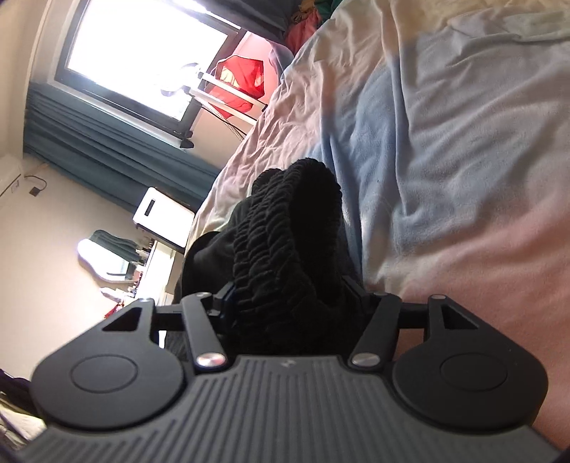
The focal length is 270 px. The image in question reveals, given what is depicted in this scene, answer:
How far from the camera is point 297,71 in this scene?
1.681ft

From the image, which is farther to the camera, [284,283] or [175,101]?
[175,101]

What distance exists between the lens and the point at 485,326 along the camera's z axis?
0.060m

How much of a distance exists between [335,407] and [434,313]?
51mm

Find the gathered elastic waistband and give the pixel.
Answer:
(285,221)

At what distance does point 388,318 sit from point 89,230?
2.170m

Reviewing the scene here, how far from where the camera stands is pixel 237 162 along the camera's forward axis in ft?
2.081

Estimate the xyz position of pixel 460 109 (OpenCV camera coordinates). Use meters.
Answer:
(0.127, -0.084, 0.155)

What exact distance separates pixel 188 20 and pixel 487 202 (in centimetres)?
191.9

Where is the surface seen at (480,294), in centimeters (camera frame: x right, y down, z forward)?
(9.6, 3.7, 10.6)

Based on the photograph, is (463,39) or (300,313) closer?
(300,313)

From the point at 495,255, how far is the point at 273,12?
4.983 ft

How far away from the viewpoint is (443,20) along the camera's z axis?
0.203m

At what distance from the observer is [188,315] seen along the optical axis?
0.080 meters

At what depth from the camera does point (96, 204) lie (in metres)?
1.768

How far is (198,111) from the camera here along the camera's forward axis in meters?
1.619

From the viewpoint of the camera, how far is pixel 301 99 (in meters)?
0.474

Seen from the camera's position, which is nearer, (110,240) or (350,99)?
(350,99)
